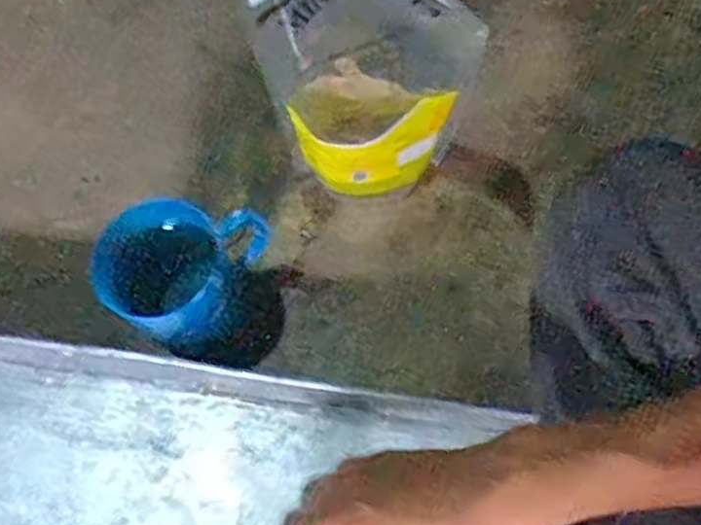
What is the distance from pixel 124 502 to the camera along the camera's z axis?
506mm

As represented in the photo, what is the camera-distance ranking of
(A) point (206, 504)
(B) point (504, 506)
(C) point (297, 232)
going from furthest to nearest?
(C) point (297, 232)
(A) point (206, 504)
(B) point (504, 506)

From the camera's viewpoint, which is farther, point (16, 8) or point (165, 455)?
point (16, 8)

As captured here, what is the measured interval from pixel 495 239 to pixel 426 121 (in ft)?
0.366

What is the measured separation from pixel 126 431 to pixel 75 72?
0.310m

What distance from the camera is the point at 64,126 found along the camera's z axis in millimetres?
615

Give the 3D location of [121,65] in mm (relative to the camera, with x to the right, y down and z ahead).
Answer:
(-197, -170, 621)

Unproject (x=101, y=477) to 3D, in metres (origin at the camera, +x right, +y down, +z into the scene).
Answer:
(-0.172, 0.148, 0.512)

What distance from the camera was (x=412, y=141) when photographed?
0.526 m

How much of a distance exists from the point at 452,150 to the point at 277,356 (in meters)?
0.216

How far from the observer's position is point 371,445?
0.517 metres

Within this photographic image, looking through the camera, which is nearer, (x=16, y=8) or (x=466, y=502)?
(x=466, y=502)

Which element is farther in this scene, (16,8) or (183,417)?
(16,8)

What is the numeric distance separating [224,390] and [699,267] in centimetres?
31.8

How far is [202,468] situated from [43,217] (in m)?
0.248

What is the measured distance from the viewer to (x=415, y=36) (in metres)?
0.463

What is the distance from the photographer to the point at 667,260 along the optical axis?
37.6 cm

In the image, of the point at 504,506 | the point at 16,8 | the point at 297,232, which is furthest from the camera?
the point at 16,8

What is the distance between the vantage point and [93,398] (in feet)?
1.728

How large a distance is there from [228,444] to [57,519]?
0.124 m

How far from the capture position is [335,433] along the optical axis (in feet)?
1.703

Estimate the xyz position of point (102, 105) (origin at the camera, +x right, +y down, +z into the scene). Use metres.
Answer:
(-0.212, -0.134, 0.617)

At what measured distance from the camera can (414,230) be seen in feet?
1.878
